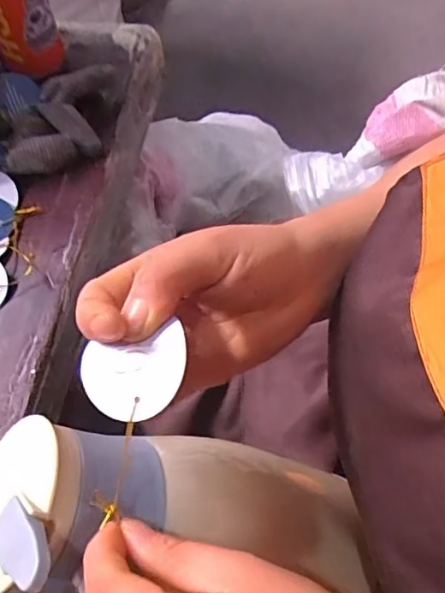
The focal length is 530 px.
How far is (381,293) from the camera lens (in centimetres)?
24.8

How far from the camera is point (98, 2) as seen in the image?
1.173 meters

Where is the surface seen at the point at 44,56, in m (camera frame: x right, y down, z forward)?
(-0.174, -0.223, 0.576)

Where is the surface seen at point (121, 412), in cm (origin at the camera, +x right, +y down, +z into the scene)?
(-4.3, 5.2, 22.3)

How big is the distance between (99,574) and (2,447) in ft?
0.392

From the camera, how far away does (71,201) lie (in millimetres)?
508

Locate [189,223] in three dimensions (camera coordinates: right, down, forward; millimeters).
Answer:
(-40, -80, 699)

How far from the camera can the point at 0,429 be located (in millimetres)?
390

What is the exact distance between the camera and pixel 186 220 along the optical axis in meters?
0.696

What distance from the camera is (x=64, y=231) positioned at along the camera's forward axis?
19.30 inches

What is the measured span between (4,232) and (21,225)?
0.016 meters

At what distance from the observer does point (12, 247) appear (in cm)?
48.2

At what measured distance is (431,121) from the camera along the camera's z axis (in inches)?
25.99

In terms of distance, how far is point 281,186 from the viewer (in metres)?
0.709
